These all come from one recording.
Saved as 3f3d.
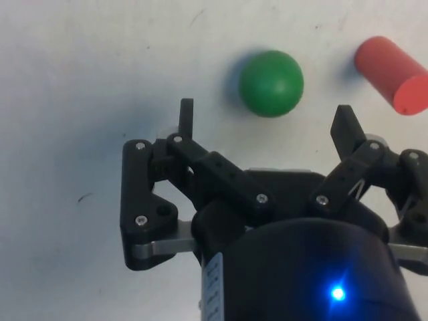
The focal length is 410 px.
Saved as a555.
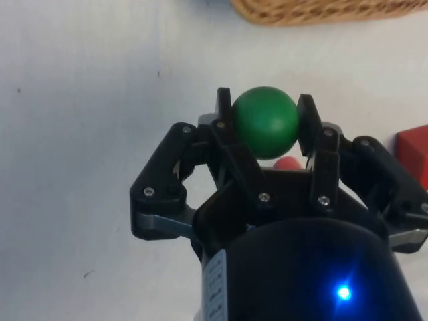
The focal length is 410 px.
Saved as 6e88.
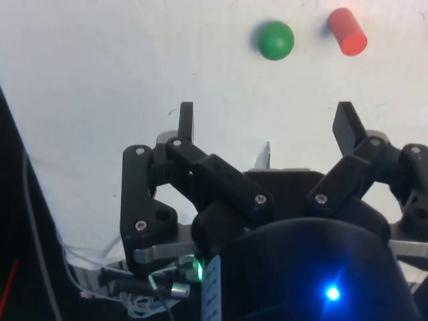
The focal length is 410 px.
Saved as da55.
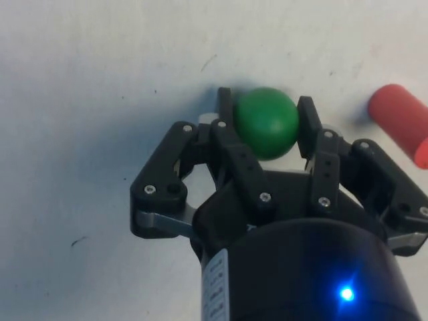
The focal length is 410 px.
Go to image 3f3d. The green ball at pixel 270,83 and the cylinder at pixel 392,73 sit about 7.5 cm from each other.
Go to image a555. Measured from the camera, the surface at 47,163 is 37.6 cm away.
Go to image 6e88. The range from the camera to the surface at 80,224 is 77.5 cm.
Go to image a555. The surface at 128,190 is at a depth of 41.0 cm.
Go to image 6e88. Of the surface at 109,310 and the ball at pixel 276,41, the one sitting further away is the surface at 109,310.
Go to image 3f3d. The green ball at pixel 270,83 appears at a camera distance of 25.8 cm.
